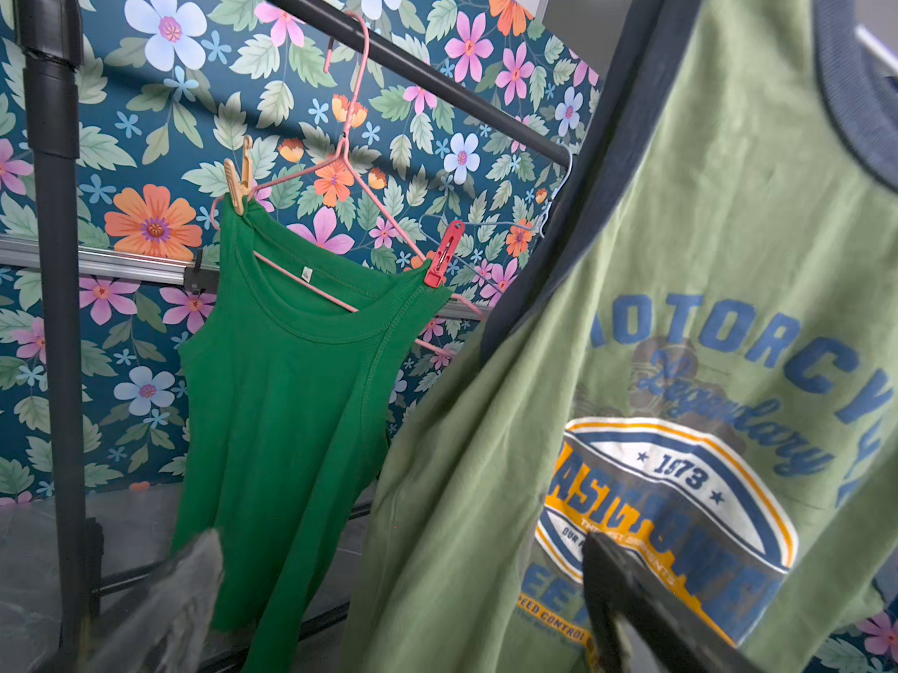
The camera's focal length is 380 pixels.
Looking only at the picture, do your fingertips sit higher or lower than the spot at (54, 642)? higher
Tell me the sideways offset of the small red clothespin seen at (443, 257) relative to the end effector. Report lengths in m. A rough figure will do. 0.03 right
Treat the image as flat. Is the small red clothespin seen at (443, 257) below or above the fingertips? above
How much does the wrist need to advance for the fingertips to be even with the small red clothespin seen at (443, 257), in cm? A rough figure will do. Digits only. 26
